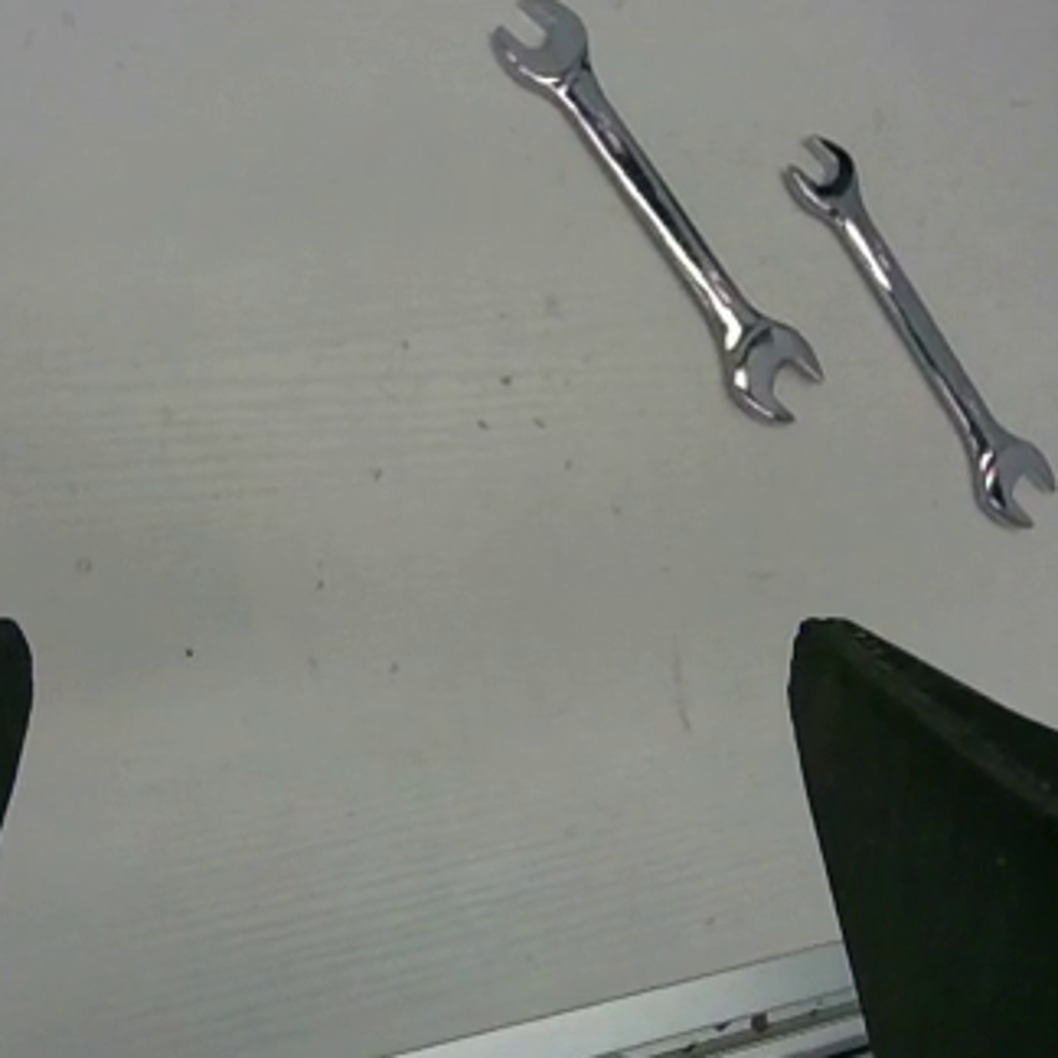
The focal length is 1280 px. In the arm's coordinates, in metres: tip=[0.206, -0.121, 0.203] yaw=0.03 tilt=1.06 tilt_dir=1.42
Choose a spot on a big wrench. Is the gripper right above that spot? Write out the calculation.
Big wrench: pixel (755, 347)
Going straight down, the gripper lands at: (210, 677)
Error right in the picture ≈ 0.165 m
Error up in the picture ≈ 0.102 m
Picture right, in the arm's axes = (cos(yaw), sin(yaw)) = (cos(0.03), sin(0.03)) = (1.000, 0.030)
Picture up, in the arm's axes = (-sin(yaw), cos(yaw)) = (-0.030, 1.000)
Move = error right * picture right + error up * picture up = 0.165 * (1.000, 0.030) + 0.102 * (-0.030, 1.000) = (0.162, 0.107) m
New position = tip + move = (0.206, -0.121) + (0.162, 0.107) = (0.368, -0.014) m
Distance to move = sqrt(0.162^2 + 0.107^2) = 0.194 m
Lined up (within 0.02 m)? 0.194 >= 0.02, so no
